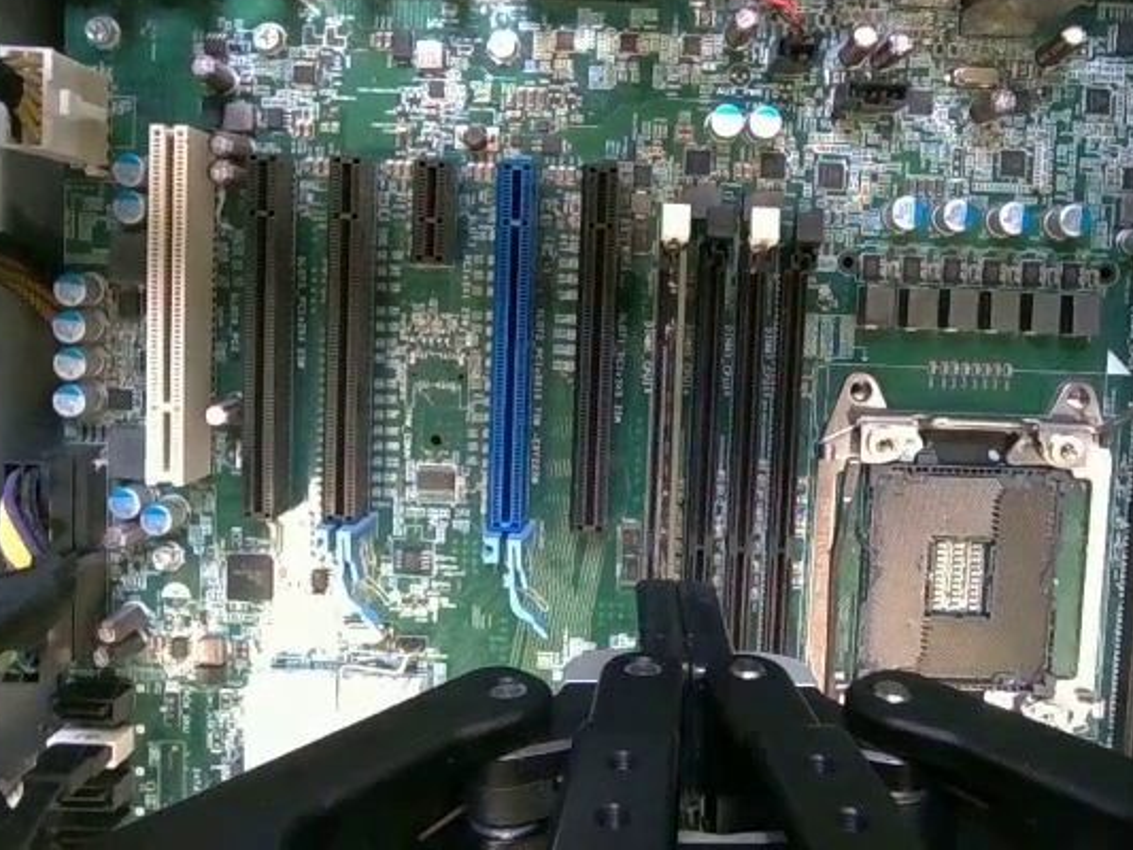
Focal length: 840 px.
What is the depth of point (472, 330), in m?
0.212
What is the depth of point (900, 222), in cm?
20.3
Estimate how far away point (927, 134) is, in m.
0.209
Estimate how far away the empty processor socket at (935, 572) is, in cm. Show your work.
Real size ~ 4.9 cm
Endpoints: (866, 567), (1053, 582)
Size in the image = sqrt((1053 - 866)**2 + (582 - 567)**2) = 188 px
Depth = focal length * real size / size in the image = 840 * 4.9 / 188 = 21.9 cm
